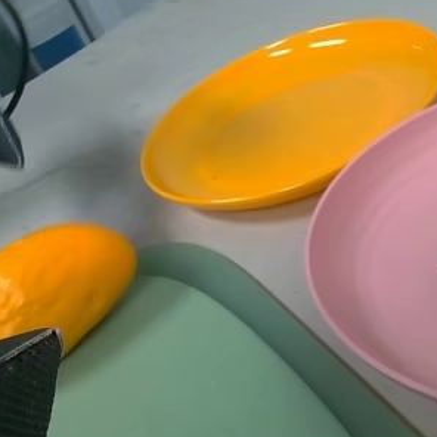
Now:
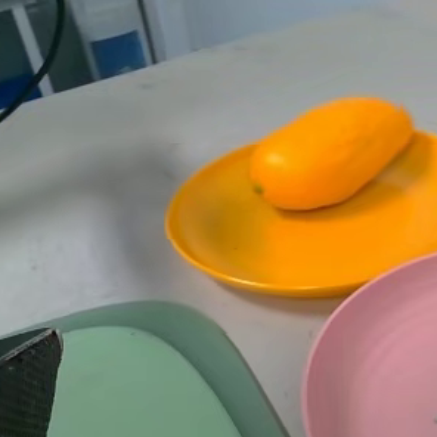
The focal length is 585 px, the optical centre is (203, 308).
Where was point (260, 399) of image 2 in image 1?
[271, 300]
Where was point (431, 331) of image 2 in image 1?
[421, 195]
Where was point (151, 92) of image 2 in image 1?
[98, 66]
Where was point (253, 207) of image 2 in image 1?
[222, 133]
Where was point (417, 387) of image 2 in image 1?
[418, 246]
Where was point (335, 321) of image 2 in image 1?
[324, 206]
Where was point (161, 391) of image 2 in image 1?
[176, 321]
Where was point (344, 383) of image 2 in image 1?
[347, 261]
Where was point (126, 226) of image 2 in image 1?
[106, 191]
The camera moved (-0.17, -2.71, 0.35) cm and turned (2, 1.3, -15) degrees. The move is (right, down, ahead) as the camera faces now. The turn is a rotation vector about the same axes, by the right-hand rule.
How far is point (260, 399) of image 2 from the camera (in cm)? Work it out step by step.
Same point in image 1: (271, 300)
Lens distortion: small
With the camera's turn undone = (271, 300) rotated by (-2, -1.3, 15) degrees = (255, 336)
Parallax in y = 336 − 399 = -63 px
Pixels from centre = 336 − 308 = 28 px
Depth = (focal length × move down − pixels from centre × move ahead) ÷ parallax = (585 × (-2.71) − 28 × 0.35) ÷ (-63) = (-1585.35 − 9.8) ÷ (-63) = -1595.15 ÷ (-63) = 25.3 cm
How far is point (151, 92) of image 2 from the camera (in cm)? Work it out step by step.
Same point in image 1: (98, 66)
Lens distortion: small
With the camera's turn undone = (98, 66) rotated by (-2, -1.3, 15) degrees = (149, 68)
Parallax in y = 68 − 92 = -24 px
Pixels from centre = 68 − 308 = -240 px
Depth = (focal length × move down − pixels from centre × move ahead) ÷ parallax = (585 × (-2.71) − (-240) × 0.35) ÷ (-24) = (-1585.35 − (-84)) ÷ (-24) = -1501.35 ÷ (-24) = 62.6 cm
